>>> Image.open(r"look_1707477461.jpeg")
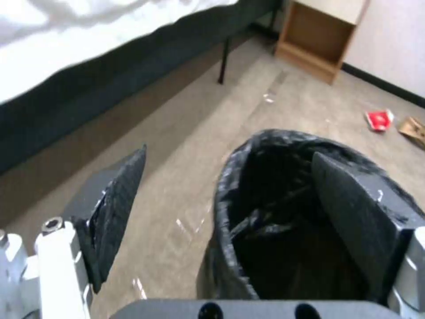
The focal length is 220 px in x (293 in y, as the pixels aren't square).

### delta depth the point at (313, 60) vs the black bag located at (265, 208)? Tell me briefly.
Looks like 103.5 cm.

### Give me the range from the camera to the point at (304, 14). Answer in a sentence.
The point at (304, 14) sits about 154.5 cm away.

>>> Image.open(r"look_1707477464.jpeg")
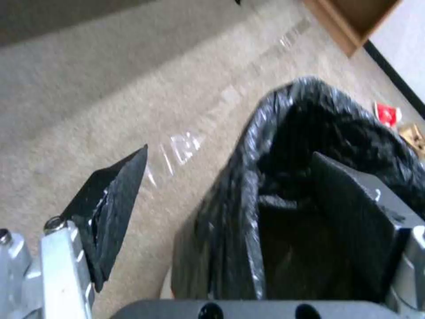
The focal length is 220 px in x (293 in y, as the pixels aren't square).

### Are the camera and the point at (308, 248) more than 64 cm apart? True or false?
False.

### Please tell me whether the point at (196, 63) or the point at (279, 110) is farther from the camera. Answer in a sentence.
The point at (196, 63) is more distant.

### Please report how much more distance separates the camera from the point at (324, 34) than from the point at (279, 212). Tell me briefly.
90.0 cm.

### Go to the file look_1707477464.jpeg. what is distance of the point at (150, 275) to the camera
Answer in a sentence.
That's 34.7 cm.

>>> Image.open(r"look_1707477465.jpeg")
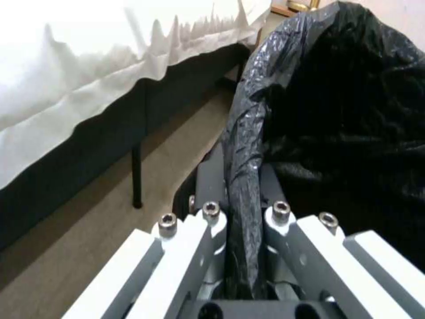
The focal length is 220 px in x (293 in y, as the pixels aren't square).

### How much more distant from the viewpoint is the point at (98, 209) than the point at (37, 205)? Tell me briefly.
About 29.7 cm further away.

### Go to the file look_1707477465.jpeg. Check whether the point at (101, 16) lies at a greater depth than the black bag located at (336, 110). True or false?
True.

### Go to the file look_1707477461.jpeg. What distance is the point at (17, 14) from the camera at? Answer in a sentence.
That's 18.5 cm.

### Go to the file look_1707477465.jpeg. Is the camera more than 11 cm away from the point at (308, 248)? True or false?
False.

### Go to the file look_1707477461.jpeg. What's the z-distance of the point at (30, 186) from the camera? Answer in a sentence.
It's roughly 49.9 cm from the lens.

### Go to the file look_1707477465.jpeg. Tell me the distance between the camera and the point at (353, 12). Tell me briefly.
About 14.7 cm from the camera.

